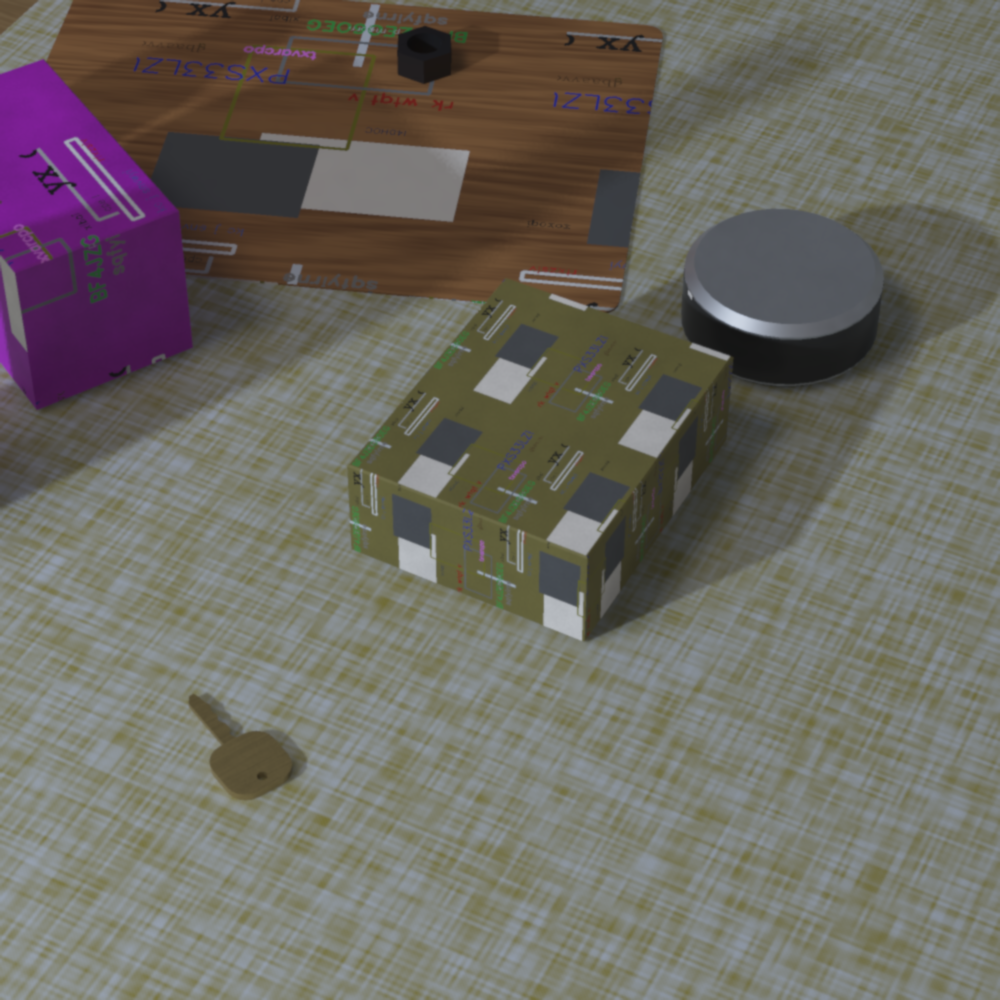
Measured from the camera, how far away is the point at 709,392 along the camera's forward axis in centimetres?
107.5

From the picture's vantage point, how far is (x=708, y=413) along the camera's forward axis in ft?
3.555

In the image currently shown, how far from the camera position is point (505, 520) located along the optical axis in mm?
1020

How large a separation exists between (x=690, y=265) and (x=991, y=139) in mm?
204

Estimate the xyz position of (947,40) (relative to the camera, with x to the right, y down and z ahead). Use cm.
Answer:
(22.0, -22.6, 132.6)

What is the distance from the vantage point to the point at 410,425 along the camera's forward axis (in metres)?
1.058

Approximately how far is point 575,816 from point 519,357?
20.4cm

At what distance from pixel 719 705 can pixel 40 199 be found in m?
0.351

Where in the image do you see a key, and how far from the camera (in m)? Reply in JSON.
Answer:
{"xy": [243, 757], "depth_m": 0.994}

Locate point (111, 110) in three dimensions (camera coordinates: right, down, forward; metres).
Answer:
(-0.185, -0.185, 1.281)

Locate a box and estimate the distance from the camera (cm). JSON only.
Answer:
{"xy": [80, 247], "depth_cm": 108.9}

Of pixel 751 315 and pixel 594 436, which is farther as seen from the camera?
pixel 751 315

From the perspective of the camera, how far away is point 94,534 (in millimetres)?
1081

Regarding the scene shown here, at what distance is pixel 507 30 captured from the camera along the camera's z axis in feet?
4.360

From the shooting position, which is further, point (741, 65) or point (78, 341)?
point (741, 65)

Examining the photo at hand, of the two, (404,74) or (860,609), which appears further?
(404,74)

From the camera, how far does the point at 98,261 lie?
109.9 centimetres

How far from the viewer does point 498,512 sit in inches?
40.29

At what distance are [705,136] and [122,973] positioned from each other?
528 millimetres
